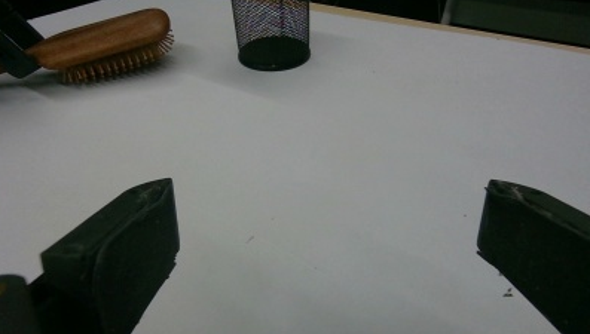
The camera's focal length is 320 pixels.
How far apart, point to point, are the cup @ (271,28) and the brush @ (107,37), in inches? A rough figure will do. roughly 6 in
How far off is the point at (189,321) from whoever took this picture, in inches? A rough figure will do. roughly 6 in
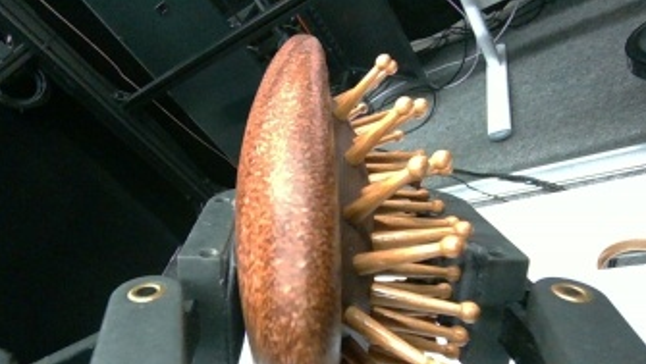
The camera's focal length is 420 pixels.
How far apart, point to point, are the brush @ (294,226) and the point at (186,170), in inches? A rough figure will do. roughly 59 in
How far off is the point at (186,170) from whoever took this picture, in inches? A rough figure will do. roughly 58 in
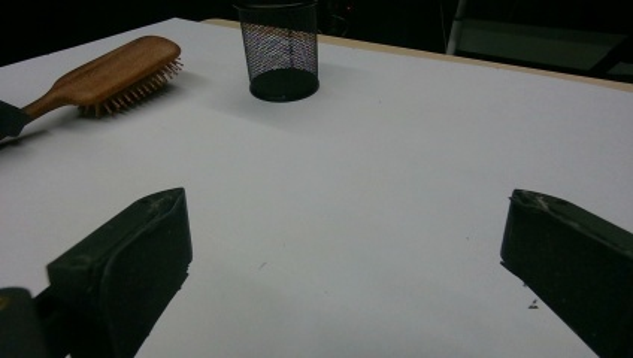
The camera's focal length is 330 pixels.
How far apart, point to point, are the point at (336,284) and the hairbrush @ (112,79), in inches? A rough figure will do. roughly 12 in
How far off is the hairbrush @ (112,79) from whoever took this picture, in inches? A rough figure will do. roughly 13 in
